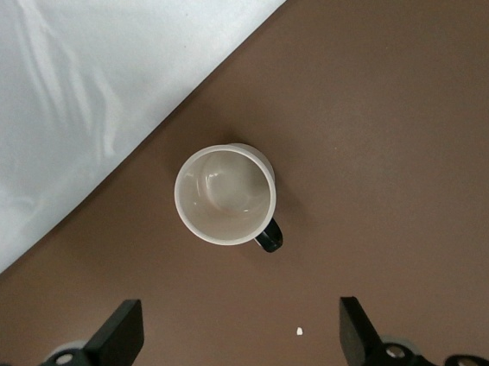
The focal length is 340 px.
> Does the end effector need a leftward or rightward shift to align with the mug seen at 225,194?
left
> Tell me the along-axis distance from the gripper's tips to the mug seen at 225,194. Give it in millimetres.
~239 millimetres
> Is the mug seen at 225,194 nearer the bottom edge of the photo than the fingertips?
no
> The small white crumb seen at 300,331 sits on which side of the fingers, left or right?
right
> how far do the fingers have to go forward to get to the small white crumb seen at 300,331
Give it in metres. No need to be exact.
~0.24 metres
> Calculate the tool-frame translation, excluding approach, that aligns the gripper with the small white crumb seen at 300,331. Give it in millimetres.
right by 59 millimetres, down by 161 millimetres
